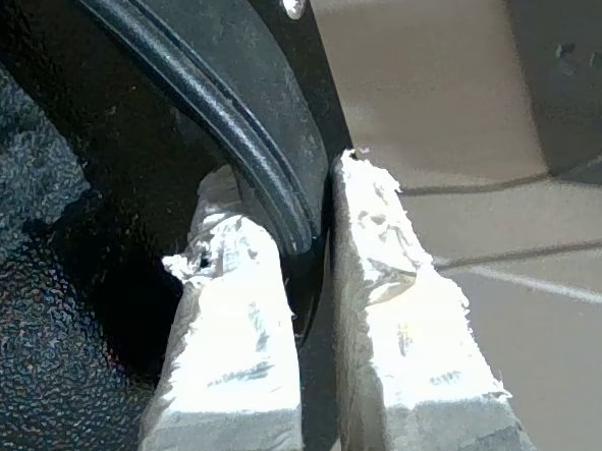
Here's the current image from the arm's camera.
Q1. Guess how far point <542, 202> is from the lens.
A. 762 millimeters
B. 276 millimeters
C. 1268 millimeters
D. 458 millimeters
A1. D. 458 millimeters

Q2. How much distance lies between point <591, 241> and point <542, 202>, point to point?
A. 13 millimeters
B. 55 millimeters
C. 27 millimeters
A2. B. 55 millimeters

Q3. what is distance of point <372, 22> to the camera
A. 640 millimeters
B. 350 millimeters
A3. B. 350 millimeters

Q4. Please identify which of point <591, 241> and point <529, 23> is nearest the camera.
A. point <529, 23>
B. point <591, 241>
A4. A. point <529, 23>

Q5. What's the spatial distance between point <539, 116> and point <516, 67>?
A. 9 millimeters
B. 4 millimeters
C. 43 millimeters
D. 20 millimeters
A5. C. 43 millimeters

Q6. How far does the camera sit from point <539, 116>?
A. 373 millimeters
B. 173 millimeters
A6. A. 373 millimeters

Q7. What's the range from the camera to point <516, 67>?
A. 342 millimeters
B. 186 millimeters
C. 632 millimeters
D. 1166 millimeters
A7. A. 342 millimeters

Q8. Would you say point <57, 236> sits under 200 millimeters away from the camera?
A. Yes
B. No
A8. A. Yes

